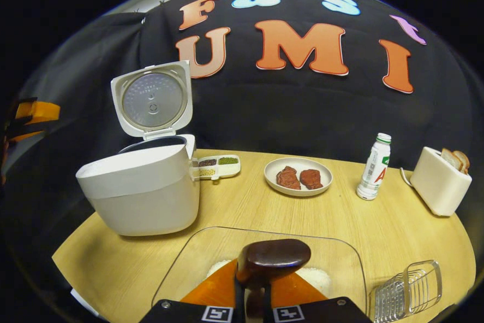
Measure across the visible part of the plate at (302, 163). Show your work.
True size ≈ 20.4 cm
Edges: (265, 177), (332, 177)
Apparent size = 332 − 265 = 67 px
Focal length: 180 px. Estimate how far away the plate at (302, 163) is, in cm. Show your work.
Distance from the camera = focal length × true size ÷ apparent size = 180 × 20.4 ÷ 67 = 54.8 cm
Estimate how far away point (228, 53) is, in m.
0.53
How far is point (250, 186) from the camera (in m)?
0.50
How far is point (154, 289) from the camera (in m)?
0.20
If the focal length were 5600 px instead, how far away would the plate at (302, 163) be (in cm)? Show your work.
Distance from the camera = focal length × true size ÷ apparent size = 5600 × 20.4 ÷ 67 = 1705.1 cm
